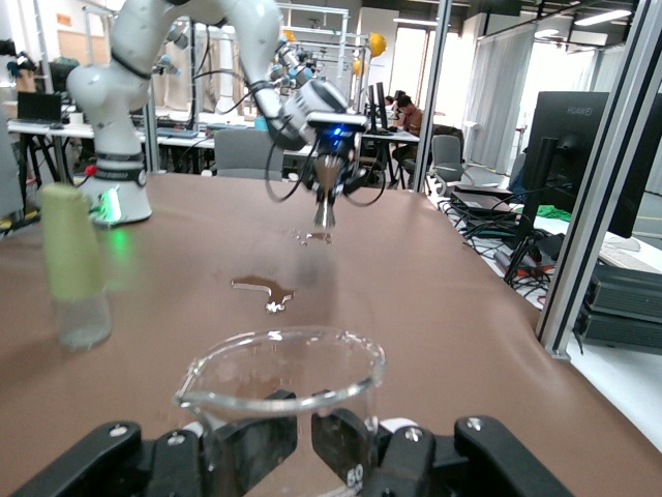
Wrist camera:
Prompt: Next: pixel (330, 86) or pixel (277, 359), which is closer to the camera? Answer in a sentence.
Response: Depth-wise, of pixel (330, 86) and pixel (277, 359), the nearer is pixel (277, 359).

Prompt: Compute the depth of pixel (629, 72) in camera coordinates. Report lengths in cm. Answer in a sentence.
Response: The estimated depth of pixel (629, 72) from the camera is 53.8cm.

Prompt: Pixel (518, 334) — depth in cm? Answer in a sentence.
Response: Judging by eye, pixel (518, 334) is 73.3cm from the camera.

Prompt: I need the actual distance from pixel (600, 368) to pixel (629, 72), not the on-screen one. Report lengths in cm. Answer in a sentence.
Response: The real-world distance between pixel (600, 368) and pixel (629, 72) is approximately 46.5cm.

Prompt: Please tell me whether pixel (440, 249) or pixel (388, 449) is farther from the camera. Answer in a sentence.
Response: In this photo, of pixel (440, 249) and pixel (388, 449), the more distant one is pixel (440, 249).

